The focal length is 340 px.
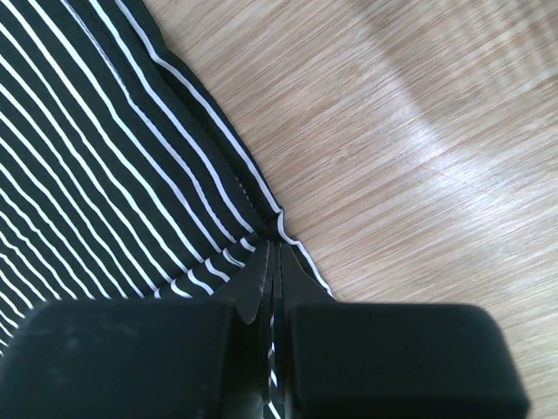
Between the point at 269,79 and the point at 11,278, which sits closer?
the point at 269,79

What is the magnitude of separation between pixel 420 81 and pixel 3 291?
9.26 inches

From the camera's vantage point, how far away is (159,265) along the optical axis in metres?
0.169

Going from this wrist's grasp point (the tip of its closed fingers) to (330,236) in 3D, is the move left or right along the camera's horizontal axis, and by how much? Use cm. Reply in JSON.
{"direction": "right", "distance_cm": 2.5}

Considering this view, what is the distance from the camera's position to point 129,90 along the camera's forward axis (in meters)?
0.137

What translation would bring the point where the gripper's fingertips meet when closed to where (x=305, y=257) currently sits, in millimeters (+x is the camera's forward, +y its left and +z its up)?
(7, -14, -4)

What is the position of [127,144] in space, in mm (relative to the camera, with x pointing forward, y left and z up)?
(146, 66, 28)

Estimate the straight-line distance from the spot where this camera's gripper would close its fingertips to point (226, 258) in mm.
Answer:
25

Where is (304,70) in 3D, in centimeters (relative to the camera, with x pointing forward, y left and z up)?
(13.0, -0.9, 5.3)

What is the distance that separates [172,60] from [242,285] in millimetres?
95

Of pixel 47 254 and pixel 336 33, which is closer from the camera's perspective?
pixel 336 33

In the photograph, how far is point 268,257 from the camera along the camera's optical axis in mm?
119

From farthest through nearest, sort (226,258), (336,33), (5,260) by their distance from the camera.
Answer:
(5,260) > (226,258) > (336,33)

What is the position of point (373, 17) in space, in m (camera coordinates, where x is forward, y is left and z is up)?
(0.121, -0.033, 0.069)

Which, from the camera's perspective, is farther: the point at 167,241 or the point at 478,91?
the point at 167,241

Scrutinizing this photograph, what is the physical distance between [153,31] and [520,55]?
135mm

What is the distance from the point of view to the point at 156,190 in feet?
0.501

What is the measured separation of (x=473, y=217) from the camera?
0.141 metres

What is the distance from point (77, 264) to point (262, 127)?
12.2 cm

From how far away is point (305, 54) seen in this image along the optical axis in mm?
128

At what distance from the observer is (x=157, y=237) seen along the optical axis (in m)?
0.162

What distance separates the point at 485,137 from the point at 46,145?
0.186 meters

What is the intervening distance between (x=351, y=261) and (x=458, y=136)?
0.222ft

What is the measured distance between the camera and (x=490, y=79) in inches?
4.86

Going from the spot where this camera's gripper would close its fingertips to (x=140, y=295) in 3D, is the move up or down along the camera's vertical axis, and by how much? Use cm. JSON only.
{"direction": "down", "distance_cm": 2.7}

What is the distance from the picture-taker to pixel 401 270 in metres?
0.154

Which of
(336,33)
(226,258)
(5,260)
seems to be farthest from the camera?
(5,260)
